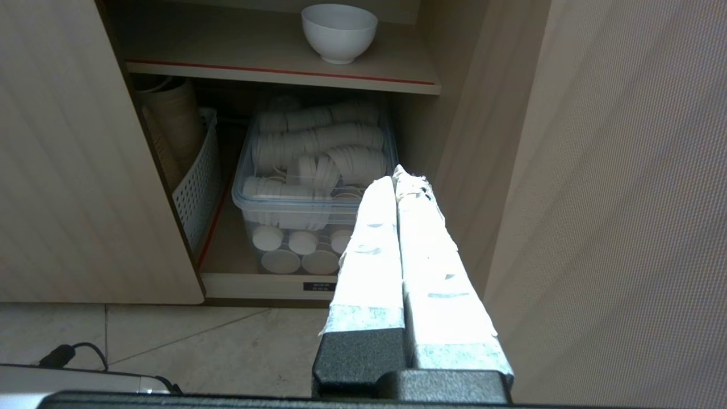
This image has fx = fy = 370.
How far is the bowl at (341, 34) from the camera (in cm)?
54.4
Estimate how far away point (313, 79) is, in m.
0.542
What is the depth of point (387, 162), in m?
0.758
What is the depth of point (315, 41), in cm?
54.0
